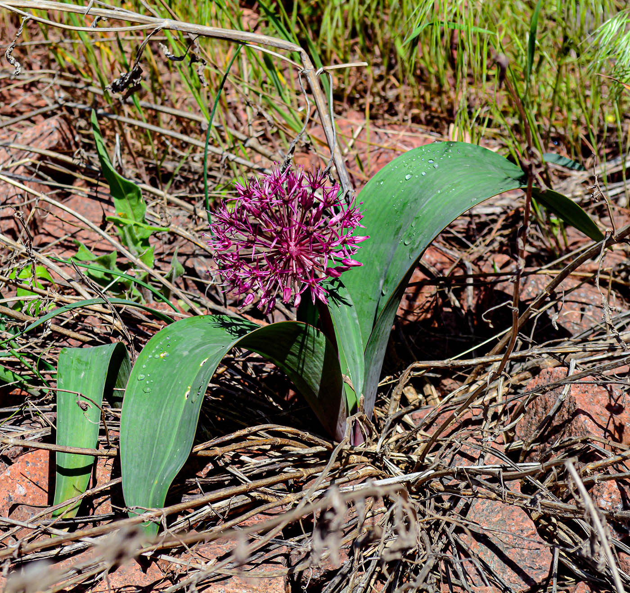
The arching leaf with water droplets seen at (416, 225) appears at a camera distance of 36 cm.
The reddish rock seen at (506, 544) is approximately 5 cm in width.
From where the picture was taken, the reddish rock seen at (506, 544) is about 34 cm away.
